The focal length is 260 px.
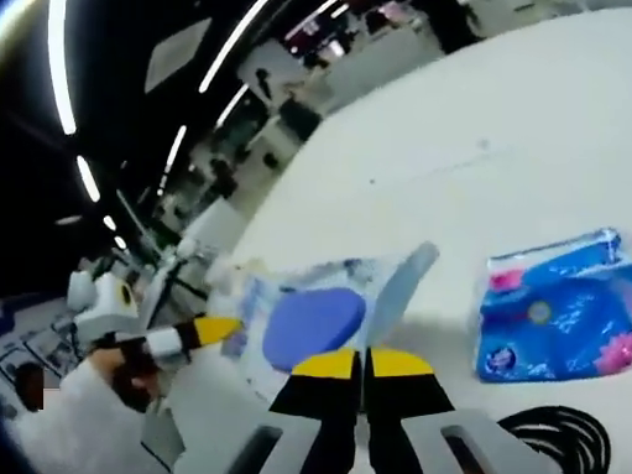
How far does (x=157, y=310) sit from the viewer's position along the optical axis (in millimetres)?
575

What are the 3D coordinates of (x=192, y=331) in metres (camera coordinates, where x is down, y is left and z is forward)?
(0.086, 0.117, 0.213)

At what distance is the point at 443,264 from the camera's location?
0.766 ft

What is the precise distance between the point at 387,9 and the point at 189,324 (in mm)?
3205

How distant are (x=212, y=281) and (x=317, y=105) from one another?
9.095 feet

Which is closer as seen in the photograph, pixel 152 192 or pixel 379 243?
pixel 379 243

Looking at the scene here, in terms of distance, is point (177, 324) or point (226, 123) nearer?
point (177, 324)

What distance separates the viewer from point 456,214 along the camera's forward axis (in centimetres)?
25.5

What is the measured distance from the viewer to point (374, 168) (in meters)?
0.460

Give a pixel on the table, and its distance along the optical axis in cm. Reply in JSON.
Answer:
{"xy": [539, 150], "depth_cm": 20.5}

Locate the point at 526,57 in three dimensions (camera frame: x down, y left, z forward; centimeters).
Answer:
(-37.9, -41.7, 31.2)

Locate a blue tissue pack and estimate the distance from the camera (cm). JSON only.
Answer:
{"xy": [564, 312], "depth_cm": 10.9}

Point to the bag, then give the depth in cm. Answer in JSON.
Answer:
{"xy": [265, 300], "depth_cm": 25.8}

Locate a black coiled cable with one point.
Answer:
[564,435]

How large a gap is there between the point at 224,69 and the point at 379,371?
499.6 centimetres

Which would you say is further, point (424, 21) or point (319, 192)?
point (424, 21)

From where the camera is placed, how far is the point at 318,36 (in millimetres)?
2824

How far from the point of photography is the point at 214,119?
4.166 metres

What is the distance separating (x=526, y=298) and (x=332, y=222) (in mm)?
343

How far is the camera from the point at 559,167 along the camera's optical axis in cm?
17.4

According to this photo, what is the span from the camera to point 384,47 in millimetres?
796
